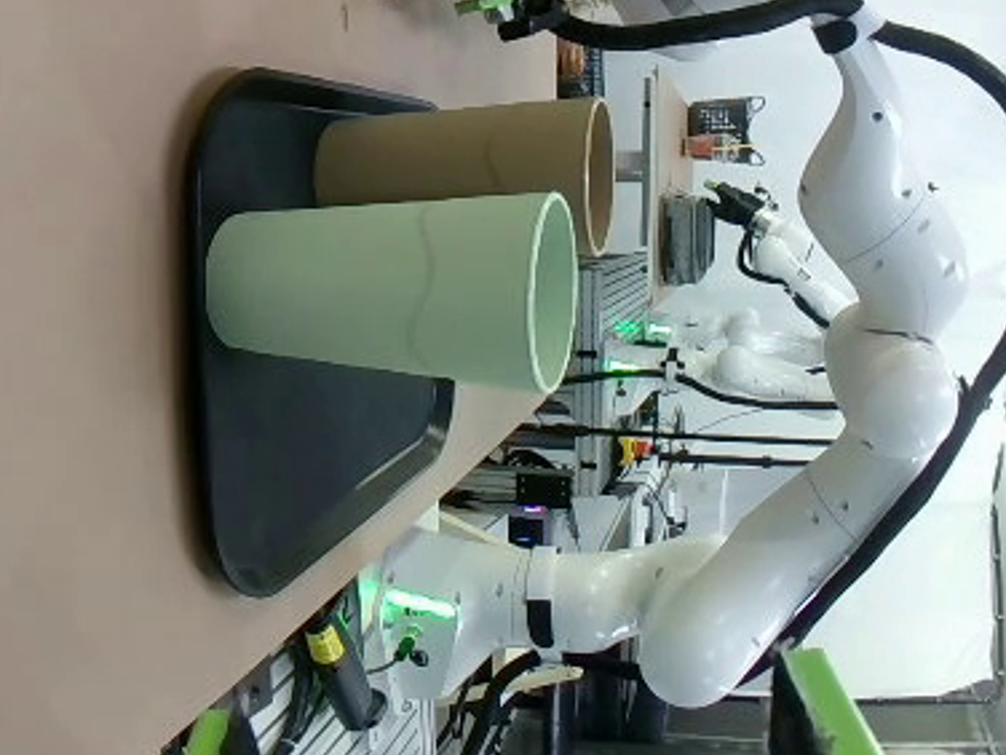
How wide should I open the fingers to get around the pale green tapered matte tumbler at (456, 290)?
68mm
Length of the pale green tapered matte tumbler at (456, 290) (longest side)?
163mm
What's the distance to the pale green tapered matte tumbler at (456, 290) from the camera position?
370mm
